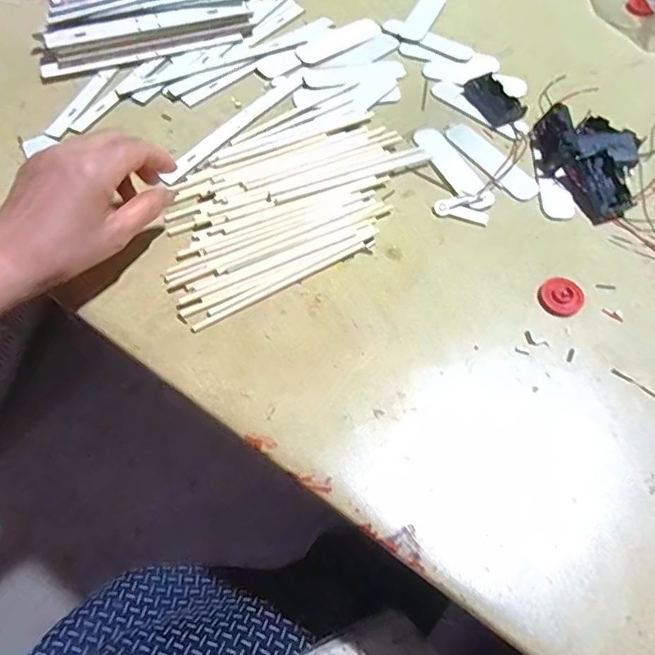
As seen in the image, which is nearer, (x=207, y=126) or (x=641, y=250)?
(x=641, y=250)

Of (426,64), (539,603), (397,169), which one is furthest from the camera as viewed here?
(426,64)

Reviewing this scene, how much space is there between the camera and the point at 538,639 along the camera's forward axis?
0.955ft

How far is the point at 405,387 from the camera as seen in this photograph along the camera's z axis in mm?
363

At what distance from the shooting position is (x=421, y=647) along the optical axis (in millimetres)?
450

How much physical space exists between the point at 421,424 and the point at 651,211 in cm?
28.6

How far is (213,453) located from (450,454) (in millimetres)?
746

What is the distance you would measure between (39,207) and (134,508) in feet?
2.648

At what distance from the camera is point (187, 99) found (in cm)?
49.0

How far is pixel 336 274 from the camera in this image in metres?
0.404

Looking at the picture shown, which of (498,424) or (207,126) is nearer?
(498,424)

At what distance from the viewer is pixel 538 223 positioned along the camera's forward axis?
436mm

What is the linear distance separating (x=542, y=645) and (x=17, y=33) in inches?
26.82

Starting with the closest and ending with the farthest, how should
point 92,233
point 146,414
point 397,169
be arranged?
point 92,233, point 397,169, point 146,414

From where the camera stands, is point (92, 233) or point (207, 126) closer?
point (92, 233)

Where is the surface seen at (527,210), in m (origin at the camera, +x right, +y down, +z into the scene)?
(0.173, -0.101, 0.441)

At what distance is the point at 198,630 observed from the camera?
1.421ft

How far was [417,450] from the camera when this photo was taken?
0.343 meters

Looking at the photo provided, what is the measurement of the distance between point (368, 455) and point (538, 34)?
0.516 metres

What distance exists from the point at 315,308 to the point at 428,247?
0.357 feet

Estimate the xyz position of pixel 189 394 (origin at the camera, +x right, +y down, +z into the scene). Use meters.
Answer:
(-0.097, 0.047, 0.358)

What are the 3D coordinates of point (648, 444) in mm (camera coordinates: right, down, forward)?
(218, 79, 345)

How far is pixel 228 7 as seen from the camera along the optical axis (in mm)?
524
